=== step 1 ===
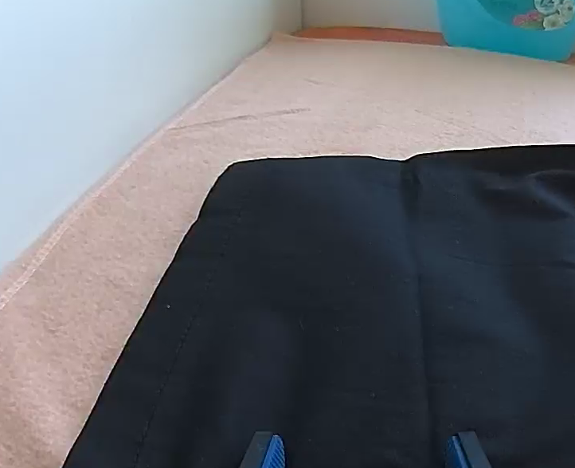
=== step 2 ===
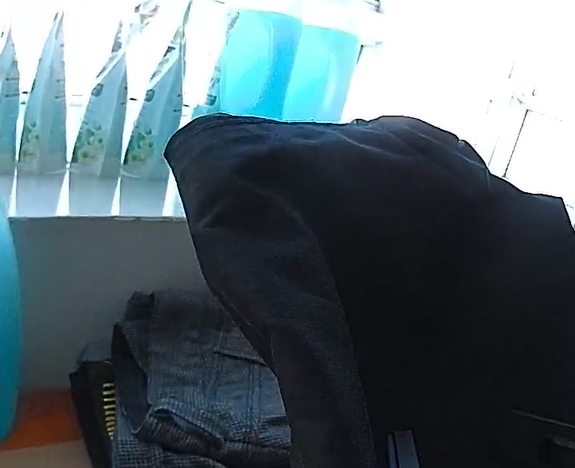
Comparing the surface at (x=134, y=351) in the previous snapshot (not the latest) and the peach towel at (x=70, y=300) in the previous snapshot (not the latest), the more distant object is the peach towel at (x=70, y=300) in the previous snapshot (not the latest).
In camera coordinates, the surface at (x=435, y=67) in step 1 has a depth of 362 millimetres.
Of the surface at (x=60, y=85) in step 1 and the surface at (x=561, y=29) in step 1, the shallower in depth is the surface at (x=60, y=85) in step 1.
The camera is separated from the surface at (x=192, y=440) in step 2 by 282 millimetres.
